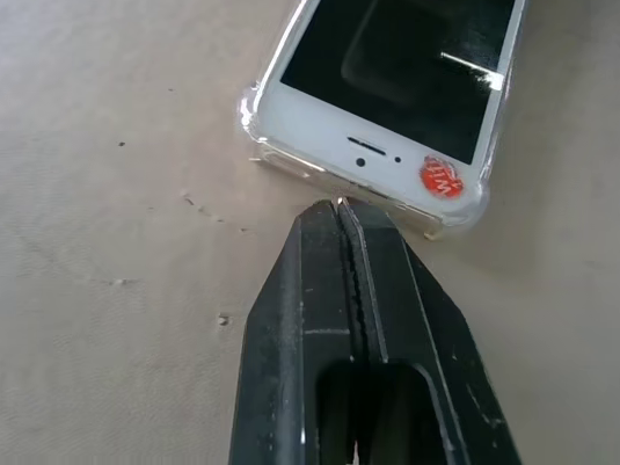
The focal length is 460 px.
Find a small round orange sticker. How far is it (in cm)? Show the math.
Location: (444, 179)
Opposite edges: (420, 169), (463, 189)
Span in the image = √((463 − 420)² + (189 − 169)²) = 47 px
Physical span ≈ 1.1 cm
Depth = focal length × physical span / span in the image = 460 × 1.1 / 47 = 10.8 cm
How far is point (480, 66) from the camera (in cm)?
12.2
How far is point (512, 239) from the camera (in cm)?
11.1
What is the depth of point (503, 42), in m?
0.127
